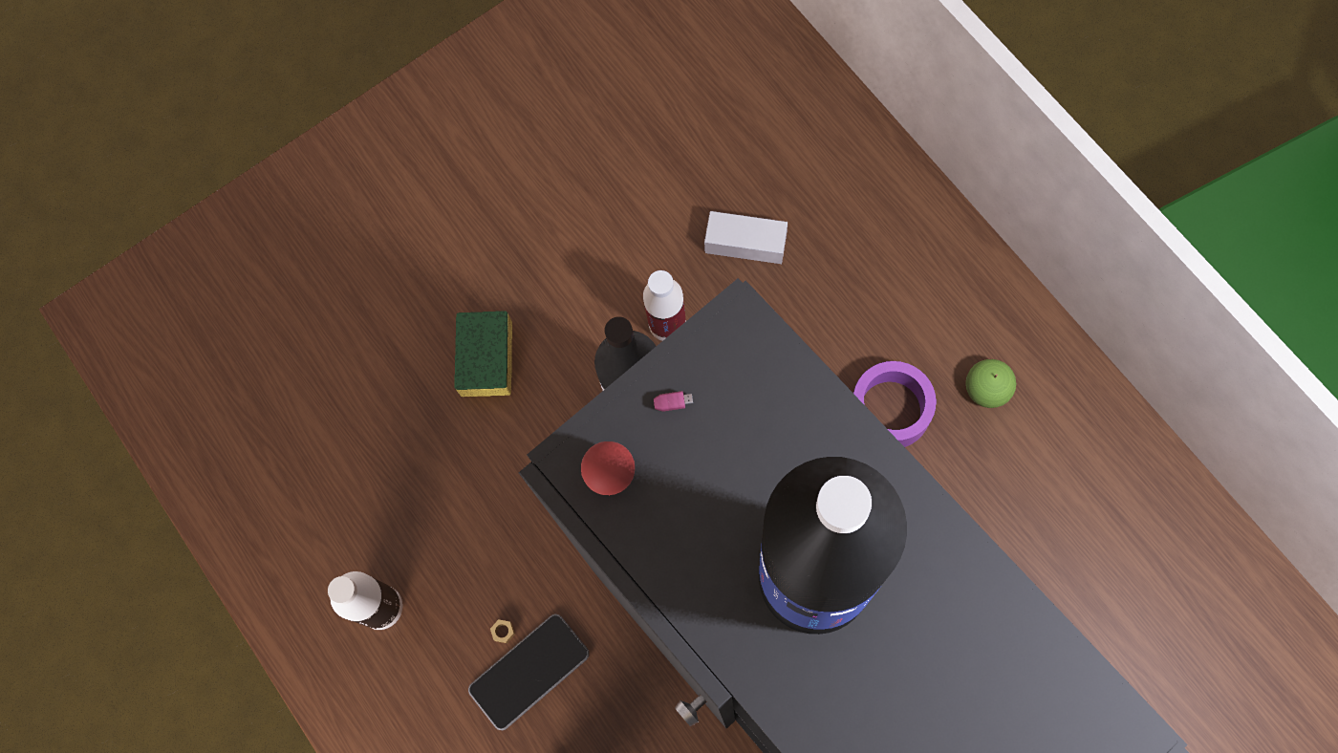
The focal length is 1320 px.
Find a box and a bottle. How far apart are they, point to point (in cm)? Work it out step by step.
Box: pixel (745, 237), depth ≈ 172.5 cm
Bottle: pixel (829, 543), depth ≈ 76.6 cm
Offset across the image ≈ 27.8 cm
Depth offset = 172.5 − 76.6 = 95.9 cm
Straight-line distance = √(offset across the image² + depth offset²) = √(27.8² + 95.9²) = 99.8 cm
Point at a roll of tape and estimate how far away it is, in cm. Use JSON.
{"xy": [912, 382], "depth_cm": 167.0}
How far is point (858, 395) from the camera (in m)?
1.649
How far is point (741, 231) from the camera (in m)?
1.728
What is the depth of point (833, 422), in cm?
107.2
